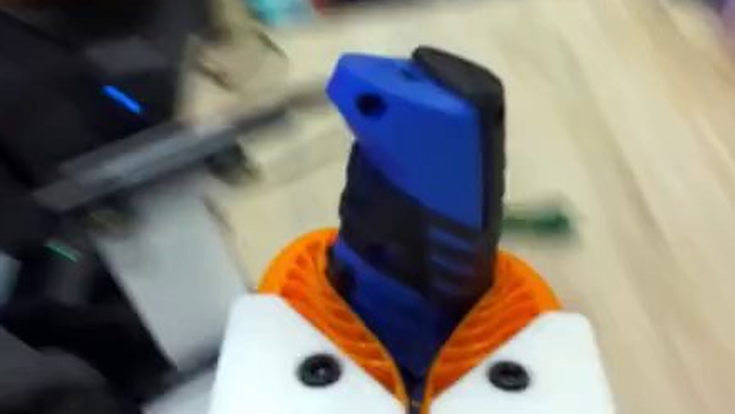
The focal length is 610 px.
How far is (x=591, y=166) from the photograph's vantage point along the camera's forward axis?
2.139 ft

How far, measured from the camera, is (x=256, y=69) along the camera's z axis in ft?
2.706

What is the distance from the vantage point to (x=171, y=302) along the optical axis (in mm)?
334

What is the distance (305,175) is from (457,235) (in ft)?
1.772

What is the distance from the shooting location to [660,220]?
59.1cm

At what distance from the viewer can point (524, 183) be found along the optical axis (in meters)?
0.645

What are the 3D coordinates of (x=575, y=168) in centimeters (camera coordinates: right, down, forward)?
(22.4, -4.2, 65.2)

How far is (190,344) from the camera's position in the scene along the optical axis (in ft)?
1.134

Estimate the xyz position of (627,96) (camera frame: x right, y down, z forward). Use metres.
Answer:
(0.309, -0.132, 0.714)

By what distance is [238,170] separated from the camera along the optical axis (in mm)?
321

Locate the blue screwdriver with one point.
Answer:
[417, 205]

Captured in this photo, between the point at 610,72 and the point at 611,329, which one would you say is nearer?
the point at 611,329

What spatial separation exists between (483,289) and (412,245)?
22mm

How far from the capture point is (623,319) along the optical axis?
0.531m

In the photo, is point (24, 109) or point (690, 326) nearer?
point (690, 326)

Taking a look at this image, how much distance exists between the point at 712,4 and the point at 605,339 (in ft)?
1.783

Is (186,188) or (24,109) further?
(24,109)

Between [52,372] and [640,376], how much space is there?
451 millimetres
